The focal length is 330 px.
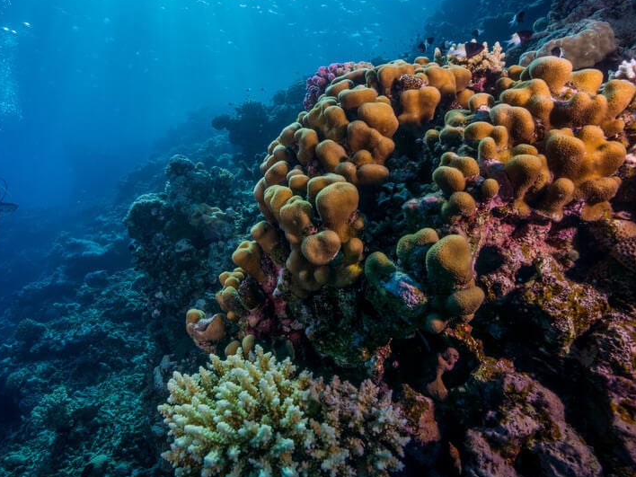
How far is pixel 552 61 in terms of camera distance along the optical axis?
3077mm

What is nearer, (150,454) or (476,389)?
(476,389)

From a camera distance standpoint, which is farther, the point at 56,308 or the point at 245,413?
the point at 56,308

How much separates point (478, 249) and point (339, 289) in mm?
1177

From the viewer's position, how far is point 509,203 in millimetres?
2762

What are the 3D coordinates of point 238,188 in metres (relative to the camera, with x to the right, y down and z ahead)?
(-2.91, -1.81, 11.22)

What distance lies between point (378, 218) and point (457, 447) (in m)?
1.97

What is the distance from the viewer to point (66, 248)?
1663 cm

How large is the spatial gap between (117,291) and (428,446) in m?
10.7

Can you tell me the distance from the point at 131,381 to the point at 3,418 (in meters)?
4.62

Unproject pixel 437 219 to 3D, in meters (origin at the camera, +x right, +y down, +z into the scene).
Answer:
(0.88, -0.16, 2.68)

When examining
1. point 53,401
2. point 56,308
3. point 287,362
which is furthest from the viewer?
point 56,308

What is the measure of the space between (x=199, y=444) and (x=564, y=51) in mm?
6487

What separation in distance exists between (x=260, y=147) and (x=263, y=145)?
185 millimetres

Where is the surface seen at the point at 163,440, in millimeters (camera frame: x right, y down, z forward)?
(-2260, 2898, 4541)

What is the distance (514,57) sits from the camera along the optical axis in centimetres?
692

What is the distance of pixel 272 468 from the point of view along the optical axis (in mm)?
2576

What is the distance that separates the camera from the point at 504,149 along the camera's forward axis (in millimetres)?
2795

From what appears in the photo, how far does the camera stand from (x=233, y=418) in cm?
267

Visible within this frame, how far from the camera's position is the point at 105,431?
608cm

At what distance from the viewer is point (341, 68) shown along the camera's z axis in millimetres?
5380

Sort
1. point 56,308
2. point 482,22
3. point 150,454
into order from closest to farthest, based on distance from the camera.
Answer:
point 150,454 < point 56,308 < point 482,22

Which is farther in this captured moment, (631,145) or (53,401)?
(53,401)
